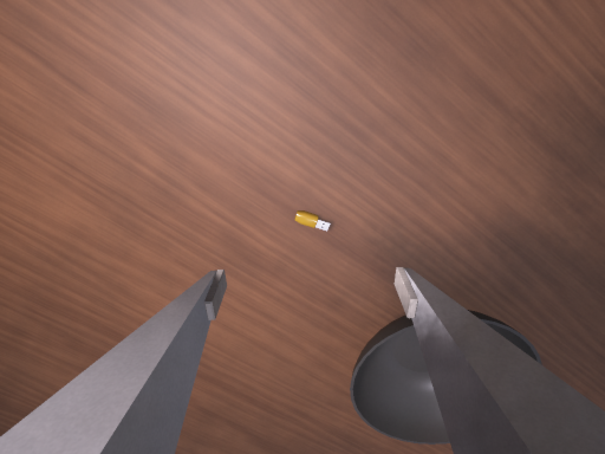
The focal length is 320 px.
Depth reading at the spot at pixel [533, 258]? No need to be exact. approximately 12 in
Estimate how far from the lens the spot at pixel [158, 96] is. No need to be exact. approximately 10 in
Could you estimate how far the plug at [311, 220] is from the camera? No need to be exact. approximately 11 in
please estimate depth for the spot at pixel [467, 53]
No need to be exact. approximately 9 in
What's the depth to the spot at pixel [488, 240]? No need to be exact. approximately 12 in
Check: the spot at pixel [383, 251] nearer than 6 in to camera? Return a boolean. false
